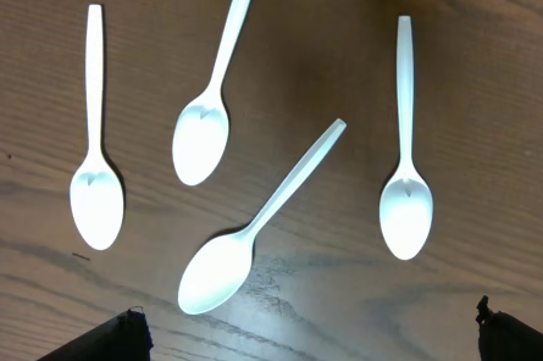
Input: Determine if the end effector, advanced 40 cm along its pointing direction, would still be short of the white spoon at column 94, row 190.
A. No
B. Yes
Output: A
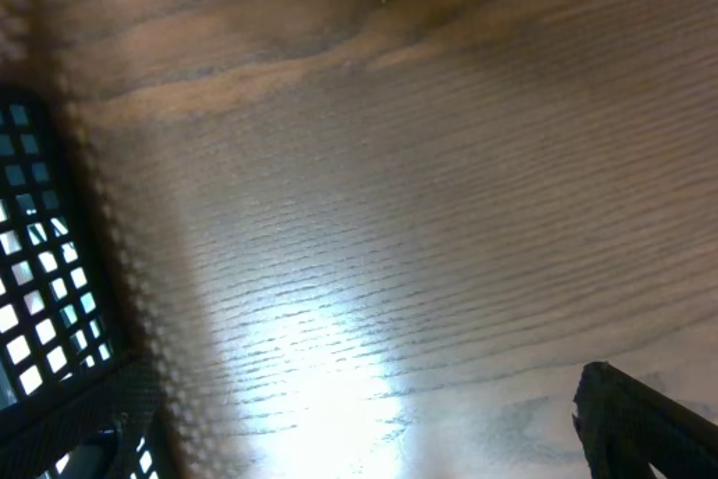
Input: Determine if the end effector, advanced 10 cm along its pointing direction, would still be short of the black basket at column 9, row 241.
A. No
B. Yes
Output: A
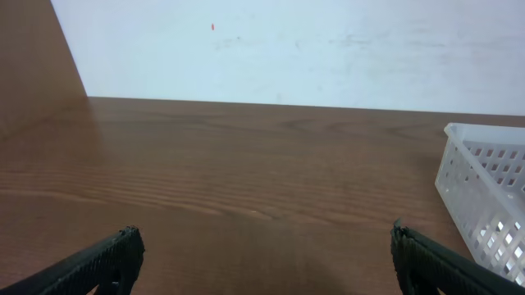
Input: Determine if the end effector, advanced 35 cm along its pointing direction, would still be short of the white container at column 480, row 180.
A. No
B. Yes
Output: A
